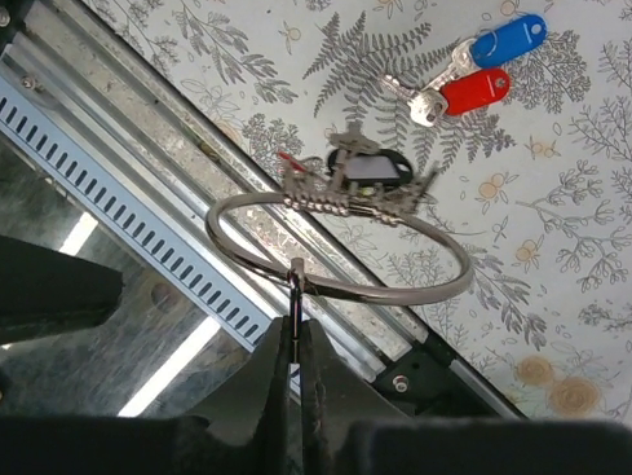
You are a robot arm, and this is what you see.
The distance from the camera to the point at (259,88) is 384 mm.
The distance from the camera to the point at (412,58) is 361 mm.
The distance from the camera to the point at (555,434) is 33 mm.
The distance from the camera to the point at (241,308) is 447 mm.
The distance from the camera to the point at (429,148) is 378 mm.
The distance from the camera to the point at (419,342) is 432 mm.
